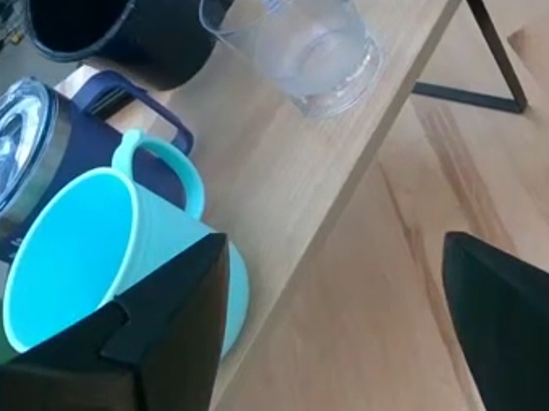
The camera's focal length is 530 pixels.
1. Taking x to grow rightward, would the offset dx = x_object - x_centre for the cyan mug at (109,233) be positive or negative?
Negative
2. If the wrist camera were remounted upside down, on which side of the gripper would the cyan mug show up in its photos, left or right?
Right
